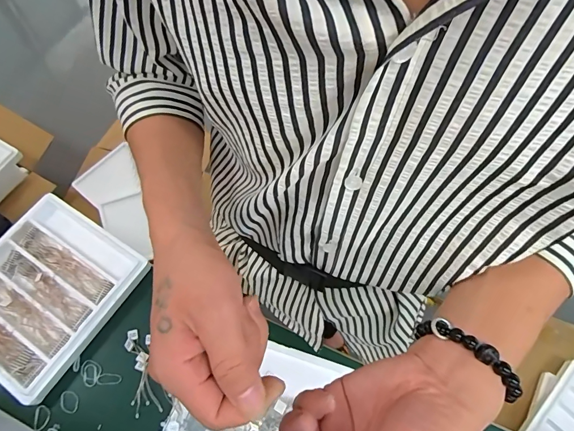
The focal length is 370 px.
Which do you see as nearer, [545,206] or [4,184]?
[545,206]

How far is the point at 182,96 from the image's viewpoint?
345mm

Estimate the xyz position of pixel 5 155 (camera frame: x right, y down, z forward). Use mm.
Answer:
(-868, -186, 1060)

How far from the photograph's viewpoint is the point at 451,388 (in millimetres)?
239

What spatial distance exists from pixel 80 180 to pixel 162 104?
1.079 metres

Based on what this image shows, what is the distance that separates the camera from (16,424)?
0.512 m

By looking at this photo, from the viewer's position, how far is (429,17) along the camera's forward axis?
15.3 cm

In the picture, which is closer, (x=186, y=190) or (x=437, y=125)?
(x=437, y=125)

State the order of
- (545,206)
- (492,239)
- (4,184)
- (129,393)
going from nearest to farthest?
(545,206)
(492,239)
(129,393)
(4,184)

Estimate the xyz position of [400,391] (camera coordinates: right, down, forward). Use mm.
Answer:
(72, 113, 245)

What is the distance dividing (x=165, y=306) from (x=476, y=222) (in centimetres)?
21.4

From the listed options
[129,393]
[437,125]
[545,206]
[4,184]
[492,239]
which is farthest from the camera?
[4,184]

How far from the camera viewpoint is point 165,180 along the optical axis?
0.895 ft

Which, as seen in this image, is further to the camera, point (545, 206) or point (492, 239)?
point (492, 239)

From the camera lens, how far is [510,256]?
10.48 inches

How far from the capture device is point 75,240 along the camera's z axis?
2.058 feet

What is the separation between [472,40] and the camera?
0.538 feet

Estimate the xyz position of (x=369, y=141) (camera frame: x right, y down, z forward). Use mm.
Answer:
(47, -43, 219)

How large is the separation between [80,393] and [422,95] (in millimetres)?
624

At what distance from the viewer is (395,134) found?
21.1 centimetres

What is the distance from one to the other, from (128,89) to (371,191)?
241mm

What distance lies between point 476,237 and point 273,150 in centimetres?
15.5

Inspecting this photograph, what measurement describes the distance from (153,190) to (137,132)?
8.3 centimetres
